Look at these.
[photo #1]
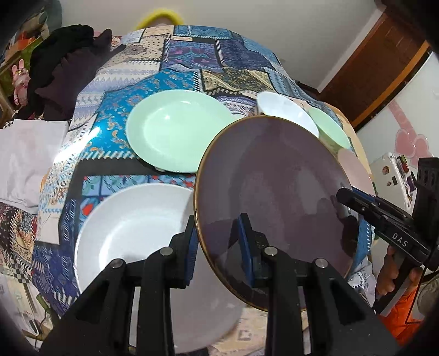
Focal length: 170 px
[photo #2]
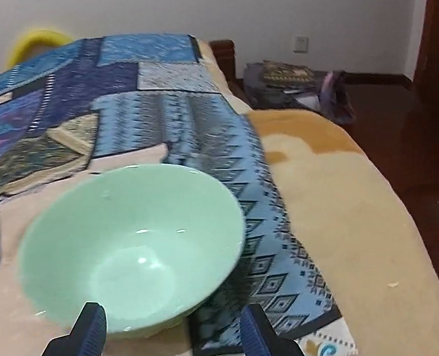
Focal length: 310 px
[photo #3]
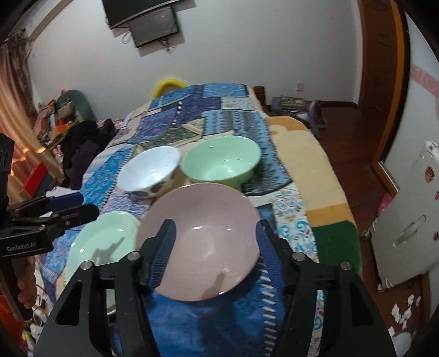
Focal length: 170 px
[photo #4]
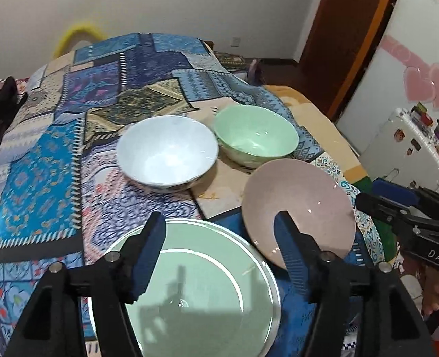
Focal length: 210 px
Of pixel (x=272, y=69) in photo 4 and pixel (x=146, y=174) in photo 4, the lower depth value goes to pixel (x=146, y=174) in photo 4.
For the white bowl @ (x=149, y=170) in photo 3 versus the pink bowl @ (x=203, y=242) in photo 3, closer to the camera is the pink bowl.
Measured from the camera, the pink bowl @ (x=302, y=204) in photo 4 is 270 mm away.
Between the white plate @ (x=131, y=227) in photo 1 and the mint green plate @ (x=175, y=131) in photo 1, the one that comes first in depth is the white plate.
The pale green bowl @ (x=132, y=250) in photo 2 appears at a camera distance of 221 mm.
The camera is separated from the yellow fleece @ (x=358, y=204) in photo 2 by 194 mm.
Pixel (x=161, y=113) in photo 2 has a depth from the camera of 390 mm.
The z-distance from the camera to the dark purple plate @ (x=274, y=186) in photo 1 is 149 mm.
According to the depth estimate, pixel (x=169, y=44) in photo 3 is 1003 mm from the camera.
